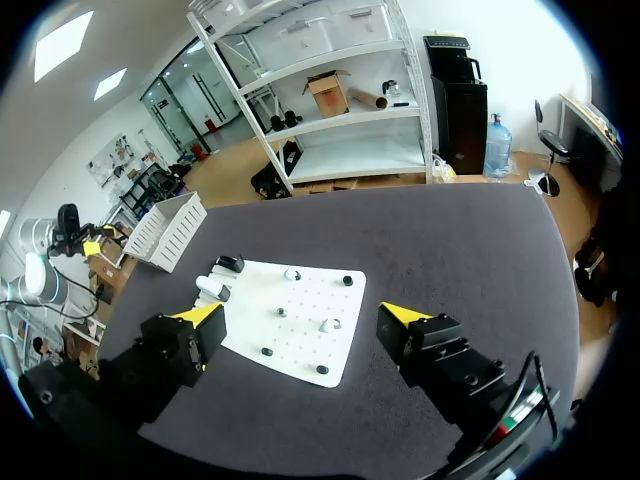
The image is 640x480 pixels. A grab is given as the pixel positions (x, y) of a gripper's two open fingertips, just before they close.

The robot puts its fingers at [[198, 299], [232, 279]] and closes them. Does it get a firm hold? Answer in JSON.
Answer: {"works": true}

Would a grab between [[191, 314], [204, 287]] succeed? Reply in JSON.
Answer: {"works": false, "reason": "finger_hits_object"}

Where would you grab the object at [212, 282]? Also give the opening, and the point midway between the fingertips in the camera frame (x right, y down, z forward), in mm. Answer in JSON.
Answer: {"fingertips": [[211, 302], [223, 281]], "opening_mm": 46, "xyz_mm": [-161, 105, 344]}

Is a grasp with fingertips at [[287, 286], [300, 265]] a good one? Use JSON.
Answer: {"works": true}

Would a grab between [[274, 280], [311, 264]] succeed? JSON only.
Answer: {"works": true}

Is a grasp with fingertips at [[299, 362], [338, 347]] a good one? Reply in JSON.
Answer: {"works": false, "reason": "misses"}

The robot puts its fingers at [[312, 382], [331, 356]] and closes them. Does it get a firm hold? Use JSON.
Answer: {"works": true}

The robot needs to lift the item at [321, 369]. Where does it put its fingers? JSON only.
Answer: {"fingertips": [[317, 381], [328, 358]]}

